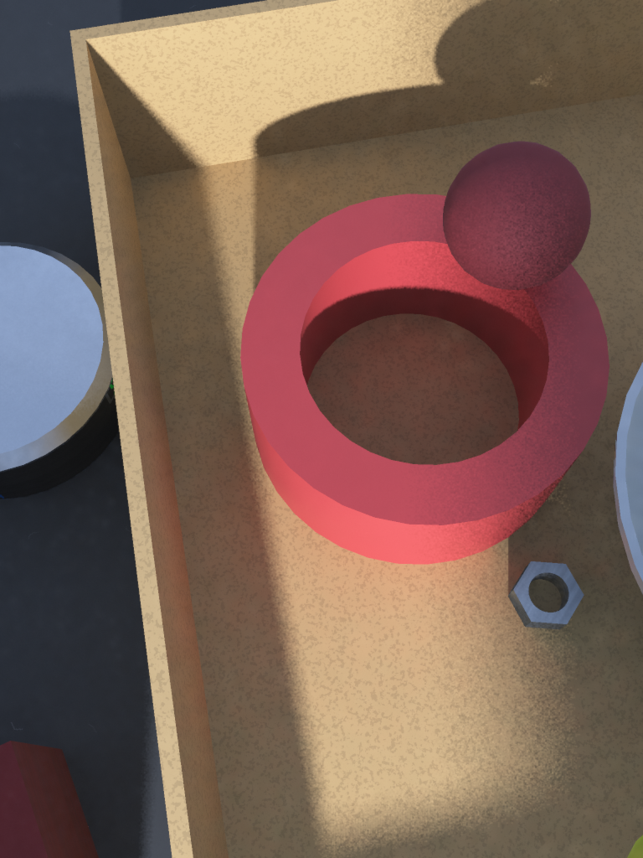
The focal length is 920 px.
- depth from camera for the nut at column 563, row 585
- Around 29.6 cm.
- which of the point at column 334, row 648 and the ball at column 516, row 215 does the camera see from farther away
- The point at column 334, row 648 is further.
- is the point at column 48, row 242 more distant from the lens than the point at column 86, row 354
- yes
